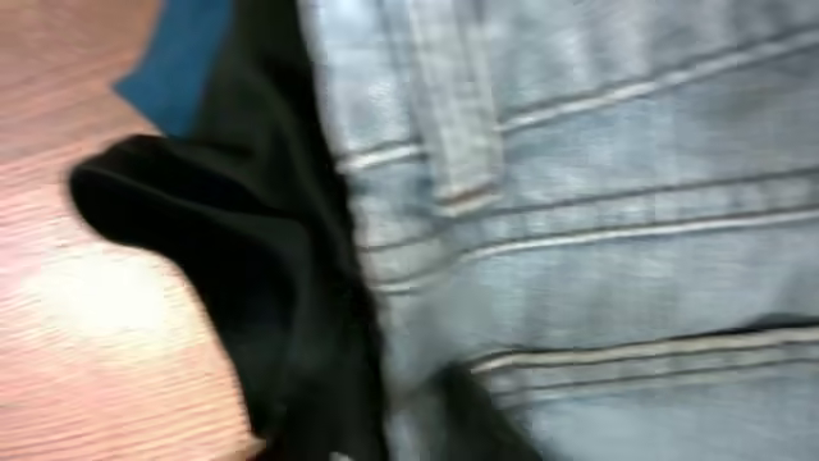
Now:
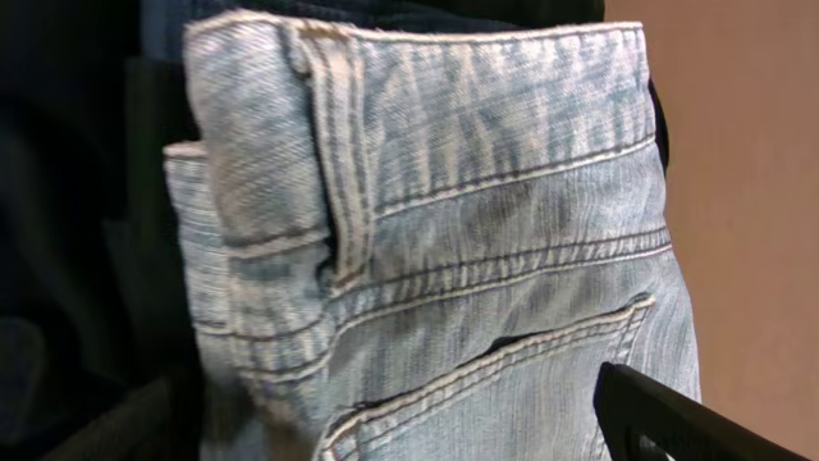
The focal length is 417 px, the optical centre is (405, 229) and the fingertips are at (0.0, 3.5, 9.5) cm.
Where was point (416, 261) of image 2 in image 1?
[585, 184]
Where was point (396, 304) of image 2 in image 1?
[557, 235]
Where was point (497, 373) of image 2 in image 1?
[768, 366]
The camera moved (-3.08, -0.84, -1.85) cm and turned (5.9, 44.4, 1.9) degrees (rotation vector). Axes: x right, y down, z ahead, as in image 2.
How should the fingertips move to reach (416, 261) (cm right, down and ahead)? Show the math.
Same point in image 1: (585, 184)
Lens distortion: small
With the camera's turn undone = (585, 184) rotated by (-5.9, -44.4, -1.9) degrees = (243, 229)
Disparity in x = 243 - 416 = -173 px
Pixels from centre = 243 - 405 = -162 px
Depth = (focal length * move right - pixels from centre * move ahead) / disparity = (417 * (-3.08) - (-162) * (-1.85)) / (-173) = (-1284.36 - 299.7) / (-173) = -1584.06 / (-173) = 9.2 cm
Right of the camera = (x - centre x) * depth / focal length = (416 - 405) * 9.2 / 417 = 0.2 cm
Down from the camera = (y - centre y) * depth / focal length = (261 - 229) * 9.2 / 417 = 0.7 cm
Offset = (right, down, depth) - fingertips = (0.2, 0.7, 9.2) - (0.0, 3.5, 9.5) = (0.2, -2.8, -0.3) cm
Between the fingers? no
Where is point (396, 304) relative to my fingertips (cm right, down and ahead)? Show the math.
Same point in image 1: (557, 235)
Lens distortion: small
With the camera's turn undone = (557, 235) rotated by (-5.9, -44.4, -1.9) degrees = (217, 282)
Disparity in x = 217 - 396 = -179 px
Pixels from centre = 217 - 405 = -188 px
Depth = (focal length * move right - pixels from centre * move ahead) / disparity = (417 * (-3.08) - (-188) * (-1.85)) / (-179) = (-1284.36 - 347.8) / (-179) = -1632.16 / (-179) = 9.1 cm
Right of the camera = (x - centre x) * depth / focal length = (396 - 405) * 9.1 / 417 = -0.2 cm
Down from the camera = (y - centre y) * depth / focal length = (304 - 229) * 9.1 / 417 = 1.6 cm
Offset = (right, down, depth) - fingertips = (-0.2, 1.6, 9.1) - (0.0, 3.5, 9.5) = (-0.2, -1.9, -0.4) cm
Between the fingers? no
